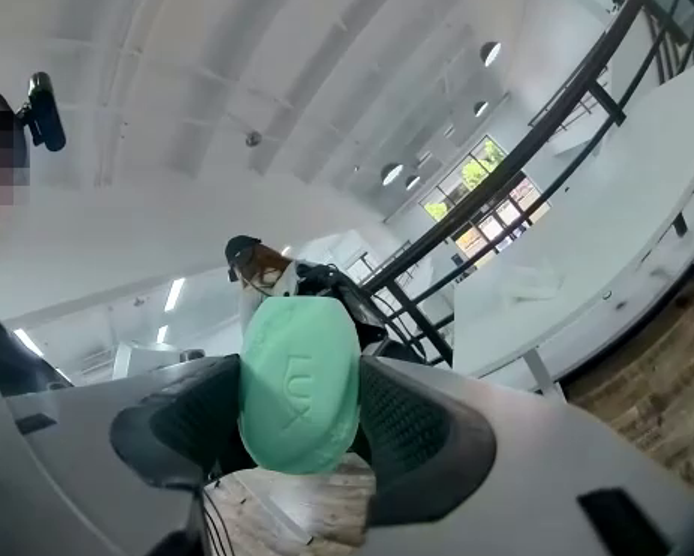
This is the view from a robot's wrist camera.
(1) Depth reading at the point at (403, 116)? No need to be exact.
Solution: 5.1 m from the camera.
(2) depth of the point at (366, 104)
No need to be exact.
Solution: Roughly 4.1 m.
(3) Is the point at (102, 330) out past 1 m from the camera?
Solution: yes
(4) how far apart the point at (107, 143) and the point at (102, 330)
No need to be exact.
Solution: Close to 4.7 m.
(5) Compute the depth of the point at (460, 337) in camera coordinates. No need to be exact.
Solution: The point at (460, 337) sits about 0.6 m away.
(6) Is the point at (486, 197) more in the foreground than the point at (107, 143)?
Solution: yes
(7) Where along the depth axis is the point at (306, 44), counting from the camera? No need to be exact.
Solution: 2.2 m.
